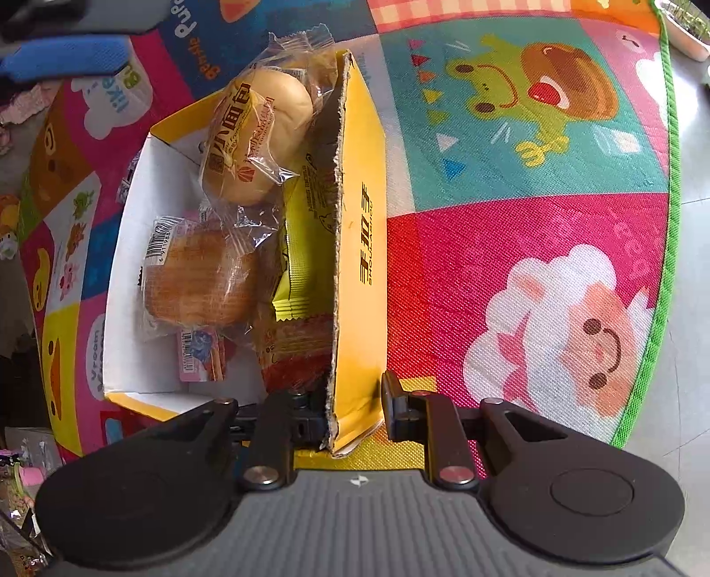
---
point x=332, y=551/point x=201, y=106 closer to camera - point x=332, y=551
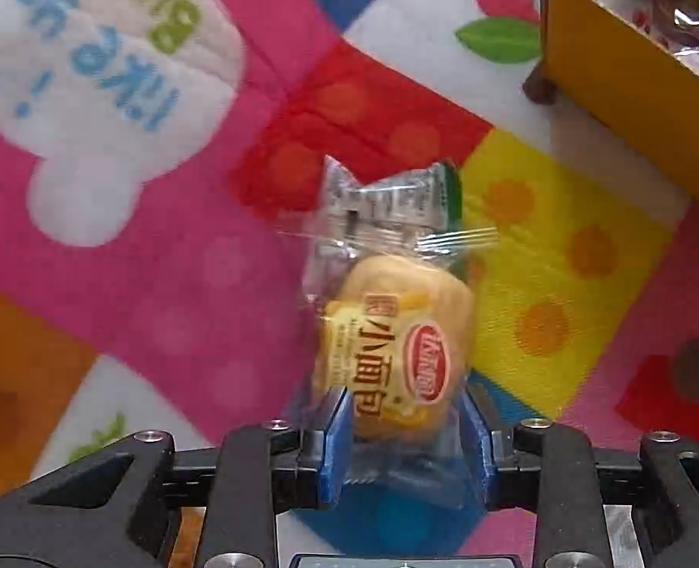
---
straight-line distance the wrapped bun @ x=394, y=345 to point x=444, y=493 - 73 millimeters
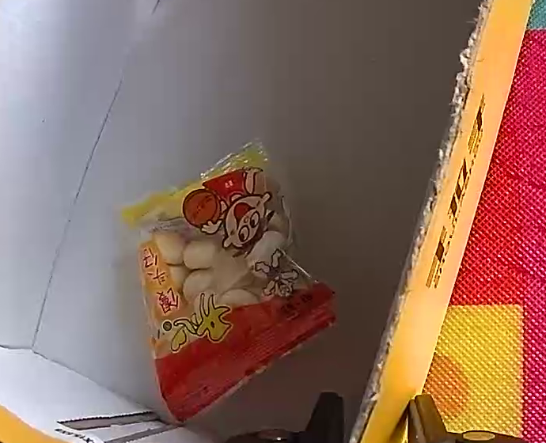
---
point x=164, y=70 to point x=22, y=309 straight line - 102 millimeters
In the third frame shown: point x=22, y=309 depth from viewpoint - 200 millimeters
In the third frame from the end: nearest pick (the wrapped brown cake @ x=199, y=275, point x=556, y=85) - the wrapped brown cake @ x=199, y=275
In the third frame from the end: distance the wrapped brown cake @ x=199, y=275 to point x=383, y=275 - 93 millimeters
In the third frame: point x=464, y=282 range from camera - 178 millimeters
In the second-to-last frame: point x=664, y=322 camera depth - 215 millimeters
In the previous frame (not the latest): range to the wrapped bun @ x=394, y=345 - 199 millimeters
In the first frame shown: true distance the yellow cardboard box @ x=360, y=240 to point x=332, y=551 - 112 millimeters
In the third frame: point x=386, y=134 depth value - 179 millimeters
